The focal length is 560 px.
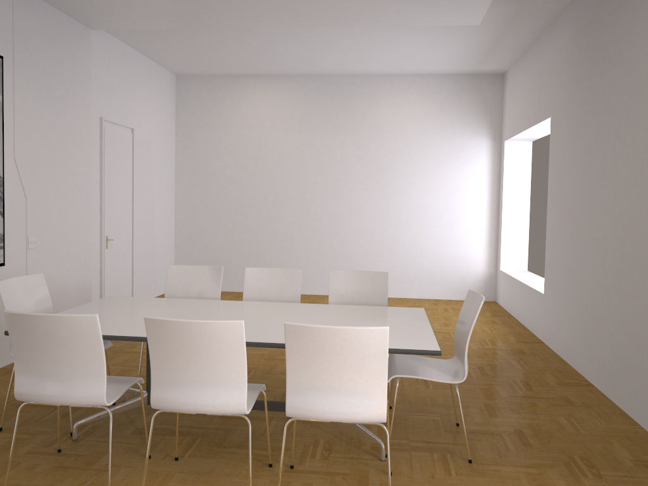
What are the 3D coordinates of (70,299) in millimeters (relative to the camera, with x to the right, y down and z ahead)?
(-2660, 711, 5888)

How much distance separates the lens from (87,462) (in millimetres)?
3121

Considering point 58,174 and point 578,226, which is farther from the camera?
point 58,174

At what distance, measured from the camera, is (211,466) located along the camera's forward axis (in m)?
3.11

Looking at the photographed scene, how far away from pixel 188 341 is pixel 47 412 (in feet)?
6.30

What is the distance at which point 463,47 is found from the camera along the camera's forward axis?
7170mm

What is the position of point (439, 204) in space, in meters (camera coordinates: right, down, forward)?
(1.80, -0.41, 8.76)

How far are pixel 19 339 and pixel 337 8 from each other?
4.05 meters

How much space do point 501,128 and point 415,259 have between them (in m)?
2.40

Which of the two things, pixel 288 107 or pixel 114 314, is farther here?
pixel 288 107

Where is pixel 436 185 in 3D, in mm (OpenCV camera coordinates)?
(1752, -710, 8751)

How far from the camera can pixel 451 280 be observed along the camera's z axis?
879 centimetres

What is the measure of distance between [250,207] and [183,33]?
3.08 meters

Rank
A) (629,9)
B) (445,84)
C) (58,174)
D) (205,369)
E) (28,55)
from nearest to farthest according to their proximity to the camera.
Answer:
1. (205,369)
2. (629,9)
3. (28,55)
4. (58,174)
5. (445,84)

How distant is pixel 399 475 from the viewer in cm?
305

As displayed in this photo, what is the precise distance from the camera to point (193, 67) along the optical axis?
854cm

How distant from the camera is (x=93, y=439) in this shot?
3426mm

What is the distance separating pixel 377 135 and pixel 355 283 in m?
4.72

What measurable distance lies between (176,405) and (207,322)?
0.47 metres

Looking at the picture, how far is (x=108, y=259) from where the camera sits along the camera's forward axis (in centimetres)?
697

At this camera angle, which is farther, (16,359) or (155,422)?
(155,422)

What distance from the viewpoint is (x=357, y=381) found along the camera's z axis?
2571 millimetres

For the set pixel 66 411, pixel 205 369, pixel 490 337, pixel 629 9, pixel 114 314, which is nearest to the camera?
pixel 205 369
